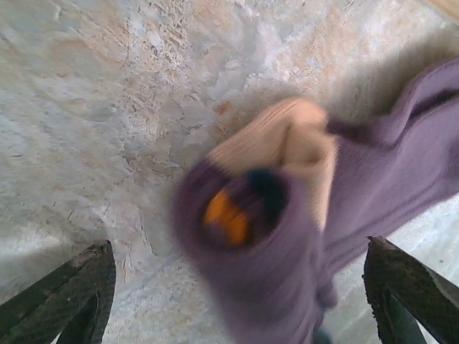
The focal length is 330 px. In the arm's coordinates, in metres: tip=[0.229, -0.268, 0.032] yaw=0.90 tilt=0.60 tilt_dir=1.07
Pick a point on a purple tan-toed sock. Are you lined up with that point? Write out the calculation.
Purple tan-toed sock: pixel (352, 181)
Where the gripper would land if lowered straight down: (222, 238)
Error right in the image ≈ 0.061 m
Error up in the image ≈ 0.001 m
Image right, in the arm's axes = (cos(yaw), sin(yaw)) = (cos(0.90), sin(0.90)) = (0.622, 0.783)
Image up, in the arm's axes = (-sin(yaw), cos(yaw)) = (-0.783, 0.622)
Move = error right * image right + error up * image up = 0.061 * (0.622, 0.783) + 0.001 * (-0.783, 0.622) = (0.037, 0.048) m
Goal = tip + move = (0.229, -0.268) + (0.037, 0.048) = (0.266, -0.220) m
Length of the move = sqrt(0.037^2 + 0.048^2) = 0.061 m
Lined up (within 0.02 m)? 0.061 >= 0.02, so no
